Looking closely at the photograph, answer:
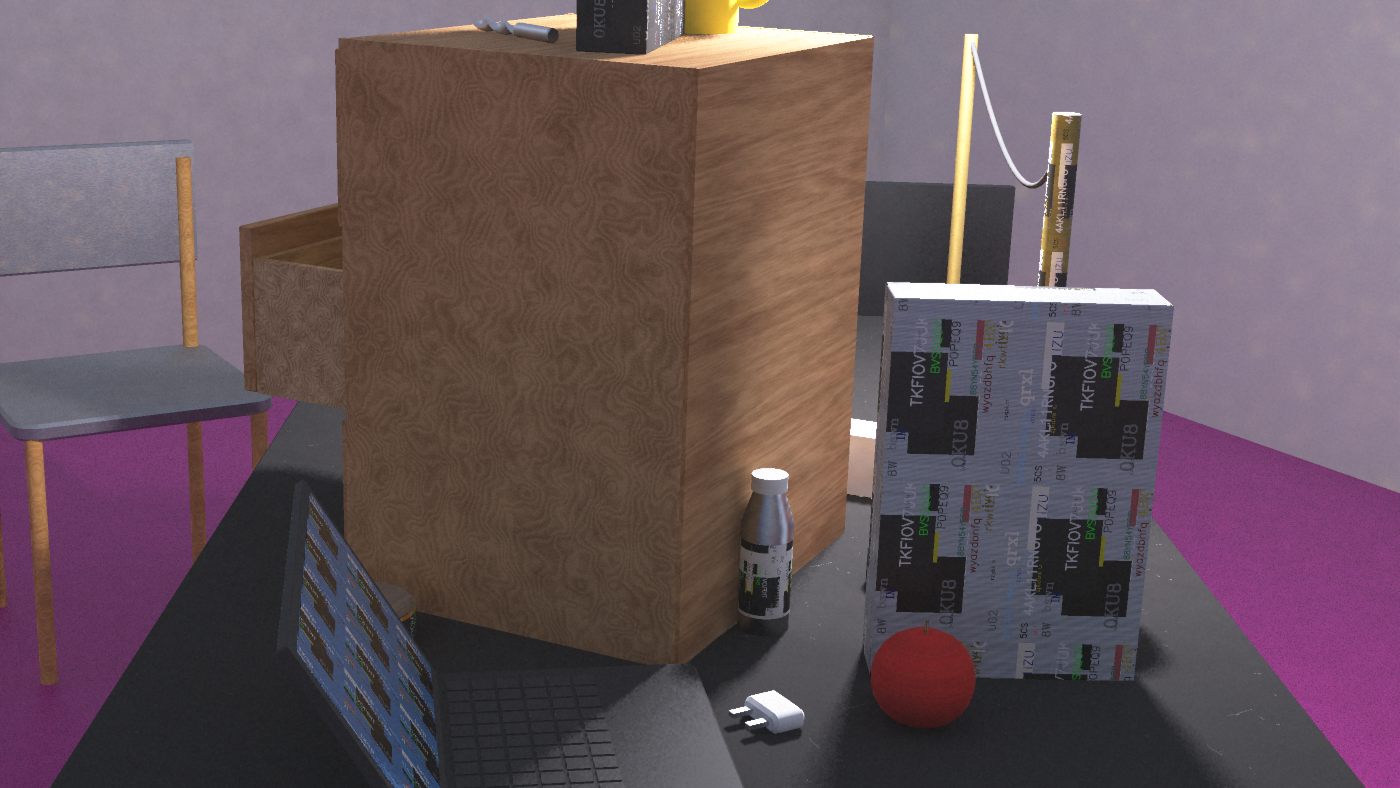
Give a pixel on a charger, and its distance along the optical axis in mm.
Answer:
[770,713], 1344 mm

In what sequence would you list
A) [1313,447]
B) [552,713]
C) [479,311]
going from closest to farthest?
1. [552,713]
2. [479,311]
3. [1313,447]

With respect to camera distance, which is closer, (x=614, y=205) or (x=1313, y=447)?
(x=614, y=205)

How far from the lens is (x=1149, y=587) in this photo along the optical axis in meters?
1.652

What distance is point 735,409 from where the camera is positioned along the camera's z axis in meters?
1.474

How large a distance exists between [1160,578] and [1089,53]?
3.627 meters

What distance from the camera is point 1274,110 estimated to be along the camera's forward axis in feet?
14.936

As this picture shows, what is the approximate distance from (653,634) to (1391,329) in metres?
3.356

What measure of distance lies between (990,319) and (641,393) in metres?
0.268

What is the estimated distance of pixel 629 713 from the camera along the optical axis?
4.403 ft

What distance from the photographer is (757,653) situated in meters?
1.482

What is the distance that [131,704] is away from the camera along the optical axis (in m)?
1.354

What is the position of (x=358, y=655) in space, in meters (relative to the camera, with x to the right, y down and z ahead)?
(-0.222, 0.170, 1.197)

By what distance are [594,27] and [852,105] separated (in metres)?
0.299

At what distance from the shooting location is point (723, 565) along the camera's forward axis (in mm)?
1500

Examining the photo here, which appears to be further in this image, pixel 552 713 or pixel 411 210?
pixel 411 210

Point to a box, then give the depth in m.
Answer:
[1017,473], 1.405 m

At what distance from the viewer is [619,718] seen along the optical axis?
4.375 feet

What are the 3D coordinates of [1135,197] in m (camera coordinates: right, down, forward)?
(1.180, -0.532, 4.984)
